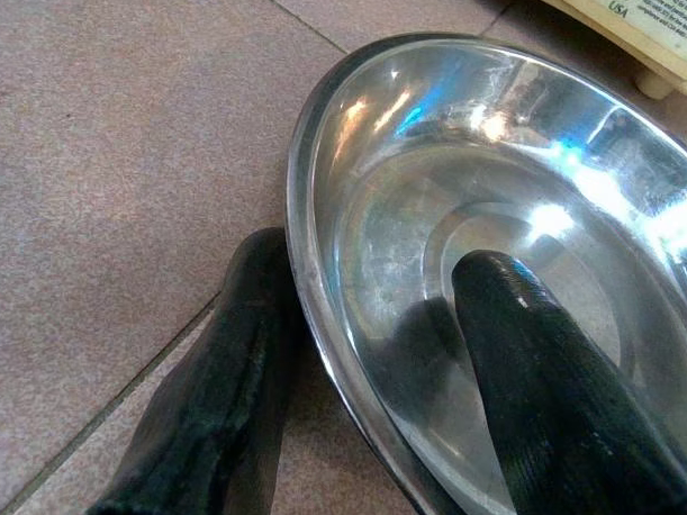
In this picture, how far from the camera is the point at (97, 495)?
(A) 6 in
(B) 3 in
(C) 2 in
(D) 11 in

(B)

What depth does the camera see the point at (364, 133) at?
(A) 21 in
(B) 3 in
(C) 11 in
(D) 5 in

(D)

I'd like to know which is nearer the camera: the point at (611, 206) or the point at (121, 425).
(A) the point at (121, 425)
(B) the point at (611, 206)

(A)

Depth of the point at (490, 44) from the viewer?
(A) 4 in
(B) 9 in
(C) 3 in
(D) 6 in

(D)

how far the point at (364, 133) from the point at (97, 495)
(A) 17 in
(B) 2 in
(C) 9 in
(D) 4 in

(D)

